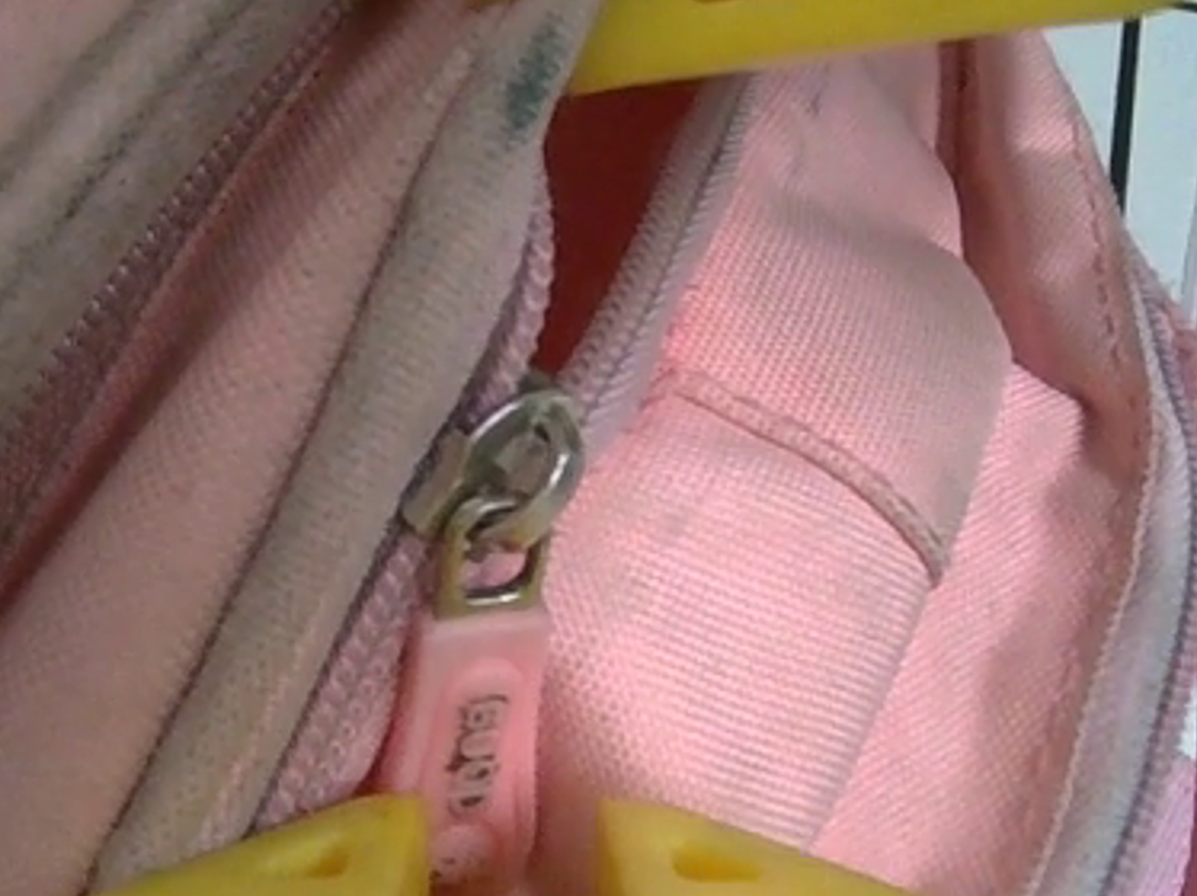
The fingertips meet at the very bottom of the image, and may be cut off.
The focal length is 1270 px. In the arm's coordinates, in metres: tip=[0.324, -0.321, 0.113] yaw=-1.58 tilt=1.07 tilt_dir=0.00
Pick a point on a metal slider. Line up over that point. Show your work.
Metal slider: at (497, 481)
Where the gripper would land: (505, 865)
Offset right in the image ≈ 0.000 m
Offset up in the image ≈ 0.018 m
Image right, in the arm's axes = (cos(yaw), sin(yaw)) = (cos(-1.58), sin(-1.58)) = (-0.009, -1.000)
Image up, in the arm's axes = (-sin(yaw), cos(yaw)) = (1.000, -0.009)
Move = offset right × image right + offset up × image up = 0.000 × (-0.009, -1.000) + 0.018 × (1.000, -0.009) = (0.018, 0.000) m
Goal = tip + move = (0.324, -0.321) + (0.018, 0.000) = (0.342, -0.321) m
Distance to move = √(0.018² + 0.000²) = 0.018 m
Lined up before the move (within 0.02 m)? 0.018 < 0.02, so yes
